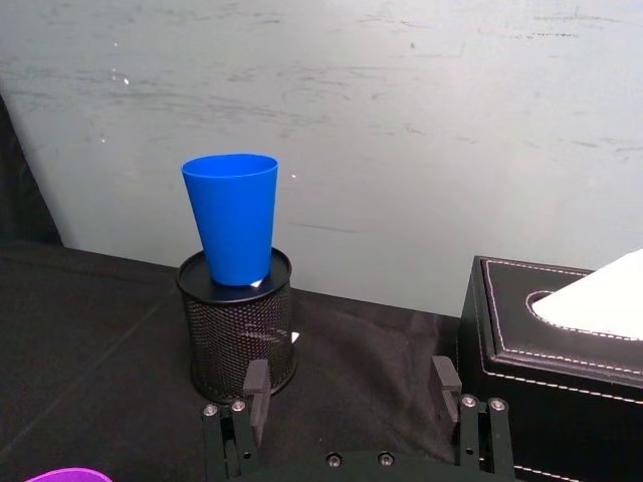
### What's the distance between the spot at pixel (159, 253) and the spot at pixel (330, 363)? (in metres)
0.644 metres

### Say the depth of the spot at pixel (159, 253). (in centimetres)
86.7 centimetres

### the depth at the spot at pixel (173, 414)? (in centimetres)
29.3 centimetres

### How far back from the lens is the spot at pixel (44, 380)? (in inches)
12.6 inches

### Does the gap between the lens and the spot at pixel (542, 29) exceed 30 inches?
No

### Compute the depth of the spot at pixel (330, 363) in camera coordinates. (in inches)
13.4 inches

